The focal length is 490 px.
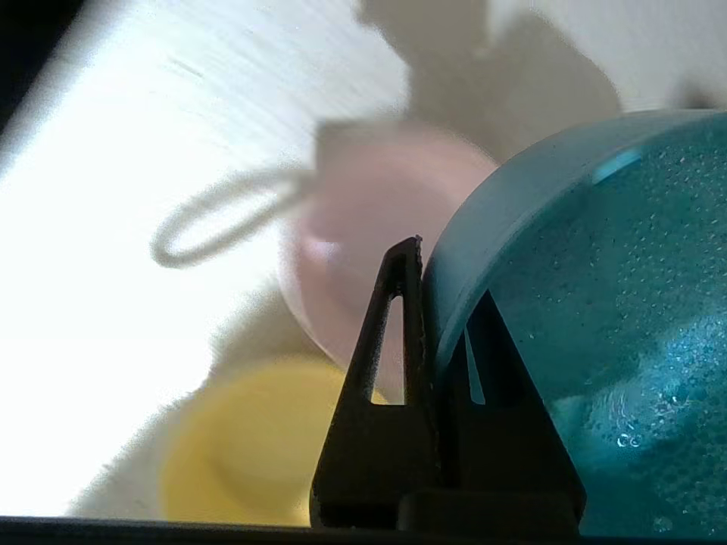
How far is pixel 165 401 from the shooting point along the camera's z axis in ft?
0.932

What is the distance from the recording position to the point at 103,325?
0.276 metres

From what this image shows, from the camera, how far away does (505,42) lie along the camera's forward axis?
28.4 centimetres

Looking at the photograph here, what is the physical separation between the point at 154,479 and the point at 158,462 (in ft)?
0.035

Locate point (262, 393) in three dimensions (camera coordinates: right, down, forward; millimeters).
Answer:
(-56, 67, 274)

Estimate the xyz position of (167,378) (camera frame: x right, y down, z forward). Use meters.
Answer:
(-0.112, 0.061, 0.284)

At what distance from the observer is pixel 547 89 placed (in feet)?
0.960

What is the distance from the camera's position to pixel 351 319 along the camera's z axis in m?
0.290

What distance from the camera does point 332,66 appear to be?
272 mm

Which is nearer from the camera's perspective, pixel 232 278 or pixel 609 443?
pixel 609 443

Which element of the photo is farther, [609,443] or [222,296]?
[222,296]

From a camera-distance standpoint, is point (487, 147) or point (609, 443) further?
point (487, 147)

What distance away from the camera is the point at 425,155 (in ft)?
0.944

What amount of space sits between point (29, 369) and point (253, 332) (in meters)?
0.122

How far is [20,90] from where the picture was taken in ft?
0.819

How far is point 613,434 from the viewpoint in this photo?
18.0cm

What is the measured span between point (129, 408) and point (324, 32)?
0.774ft

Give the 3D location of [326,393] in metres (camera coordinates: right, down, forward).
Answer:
(-0.021, 0.070, 0.284)

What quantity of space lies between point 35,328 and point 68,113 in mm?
116

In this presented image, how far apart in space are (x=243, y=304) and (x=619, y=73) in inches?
10.48

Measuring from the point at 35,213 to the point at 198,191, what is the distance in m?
0.082
